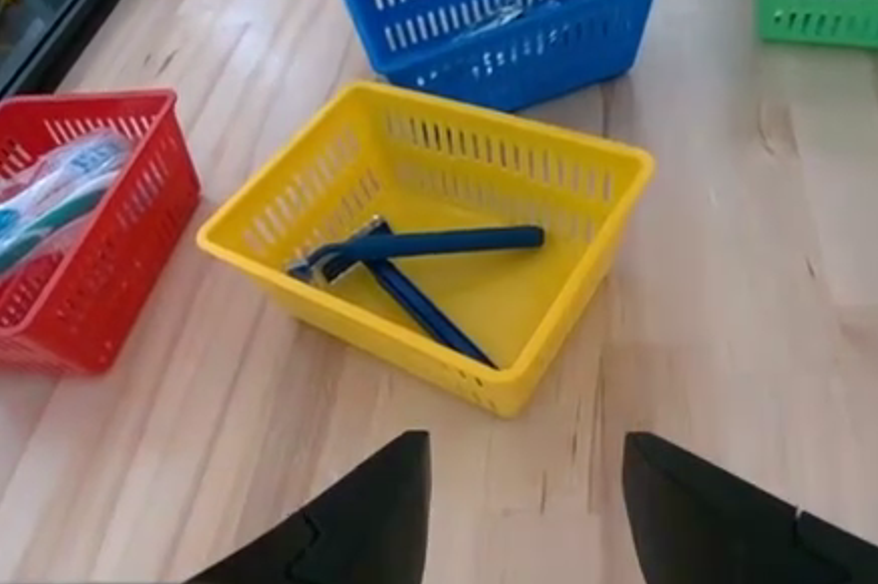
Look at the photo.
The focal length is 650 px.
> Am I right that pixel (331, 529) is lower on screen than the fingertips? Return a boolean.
True.
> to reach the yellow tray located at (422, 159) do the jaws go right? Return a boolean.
False
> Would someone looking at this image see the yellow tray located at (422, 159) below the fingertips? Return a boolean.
False.
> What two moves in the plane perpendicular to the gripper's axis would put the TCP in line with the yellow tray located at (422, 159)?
Left: 34 mm and up: 36 mm.
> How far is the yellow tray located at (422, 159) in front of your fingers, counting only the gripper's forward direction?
226 mm.
